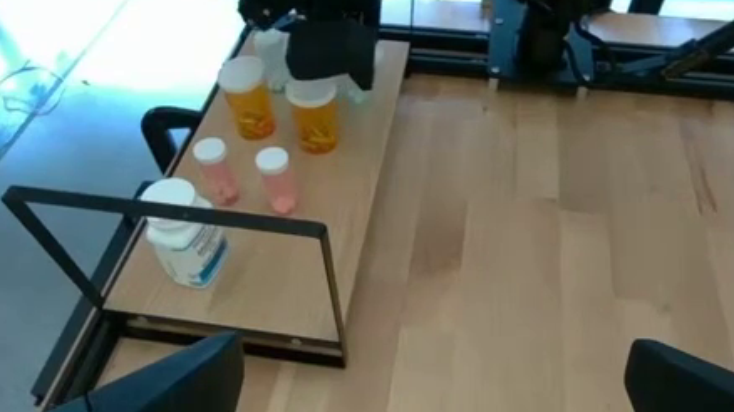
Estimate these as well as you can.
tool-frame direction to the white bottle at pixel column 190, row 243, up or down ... Down.
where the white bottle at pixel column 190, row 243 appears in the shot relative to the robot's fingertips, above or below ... Above.
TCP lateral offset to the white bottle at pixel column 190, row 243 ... Left by 16 centimeters.
